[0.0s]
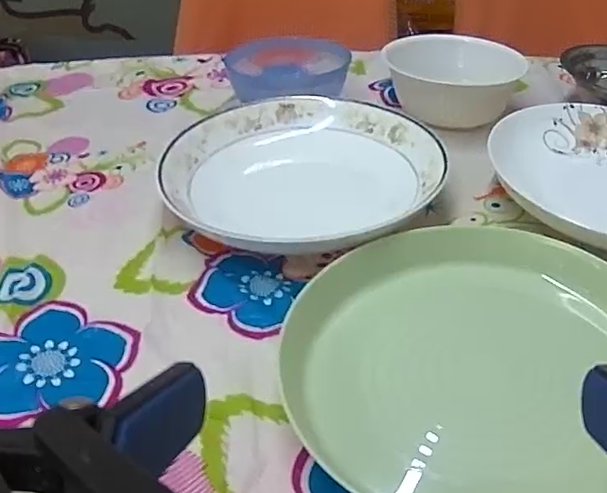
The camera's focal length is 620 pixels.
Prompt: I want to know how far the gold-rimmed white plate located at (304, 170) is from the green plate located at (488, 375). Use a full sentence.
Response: Taking depth into account, the gold-rimmed white plate located at (304, 170) and the green plate located at (488, 375) are 19.8 centimeters apart.

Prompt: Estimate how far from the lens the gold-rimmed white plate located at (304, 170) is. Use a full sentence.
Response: In this image, the depth of the gold-rimmed white plate located at (304, 170) is roughly 41.2 centimeters.

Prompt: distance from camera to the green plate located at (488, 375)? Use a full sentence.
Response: The image puts the green plate located at (488, 375) at a depth of 26.8 centimeters.

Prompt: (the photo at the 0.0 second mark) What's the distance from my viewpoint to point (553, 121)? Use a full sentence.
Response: From where the picture was taken, point (553, 121) is about 42.7 centimeters away.

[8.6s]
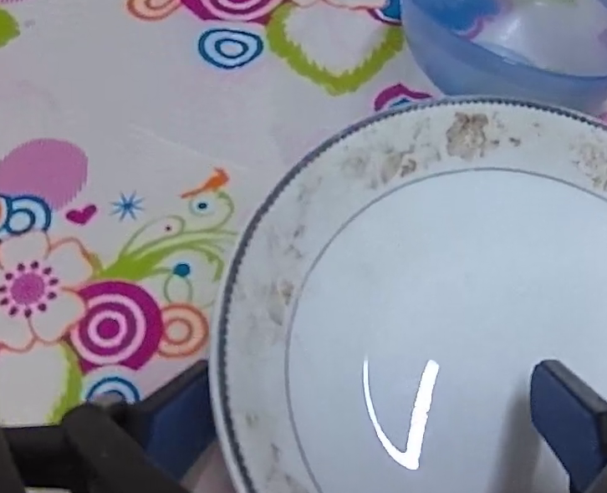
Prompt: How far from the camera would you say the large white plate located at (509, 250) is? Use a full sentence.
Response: Measured from the camera, the large white plate located at (509, 250) is 17.9 centimeters away.

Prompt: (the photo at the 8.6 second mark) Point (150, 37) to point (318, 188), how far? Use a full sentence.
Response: Going straight from point (150, 37) to point (318, 188) covers 12.7 centimeters.

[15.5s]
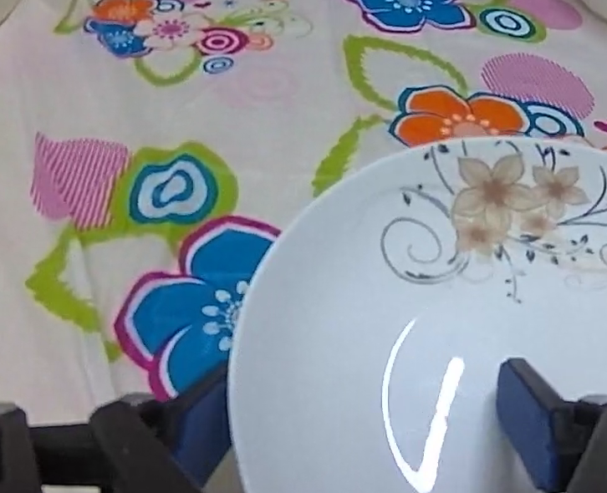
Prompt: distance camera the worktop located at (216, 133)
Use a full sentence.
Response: Relative to the camera, the worktop located at (216, 133) sits at a depth of 27.0 centimeters.

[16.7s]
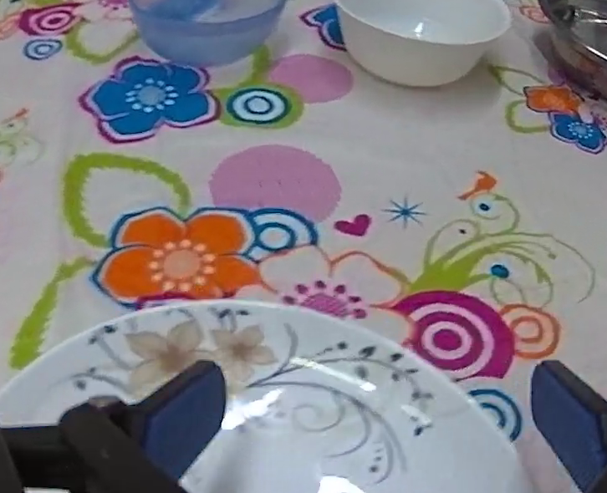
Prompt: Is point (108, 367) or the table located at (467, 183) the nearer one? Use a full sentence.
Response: Between point (108, 367) and the table located at (467, 183), the one closer to the camera is point (108, 367).

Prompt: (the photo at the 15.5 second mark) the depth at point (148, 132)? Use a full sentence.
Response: From the lens, point (148, 132) is about 26.9 centimeters away.

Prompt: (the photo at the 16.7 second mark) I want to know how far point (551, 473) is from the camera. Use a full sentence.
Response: The distance between the lens and point (551, 473) is 21.3 centimeters.

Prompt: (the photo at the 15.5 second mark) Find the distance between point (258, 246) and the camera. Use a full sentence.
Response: Seen from the camera, point (258, 246) lies at a depth of 23.2 centimeters.

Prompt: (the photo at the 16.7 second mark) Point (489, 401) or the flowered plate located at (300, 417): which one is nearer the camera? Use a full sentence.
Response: When point (489, 401) and the flowered plate located at (300, 417) are compared by distance to the camera, the closer is the flowered plate located at (300, 417).

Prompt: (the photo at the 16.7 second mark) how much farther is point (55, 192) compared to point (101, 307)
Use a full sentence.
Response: The extra depth of point (55, 192) over point (101, 307) is 4.1 centimeters.

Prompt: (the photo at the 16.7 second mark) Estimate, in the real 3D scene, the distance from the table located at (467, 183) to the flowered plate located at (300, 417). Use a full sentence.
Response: The distance separating the table located at (467, 183) and the flowered plate located at (300, 417) is roughly 17.4 centimeters.

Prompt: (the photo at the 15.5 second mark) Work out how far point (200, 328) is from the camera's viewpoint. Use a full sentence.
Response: The range from the camera to point (200, 328) is 20.8 centimeters.

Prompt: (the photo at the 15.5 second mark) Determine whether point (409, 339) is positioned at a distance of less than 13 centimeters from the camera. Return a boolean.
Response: false

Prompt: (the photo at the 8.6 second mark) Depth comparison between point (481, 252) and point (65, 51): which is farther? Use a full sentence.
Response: Of point (481, 252) and point (65, 51), the more remote from the camera is point (65, 51).

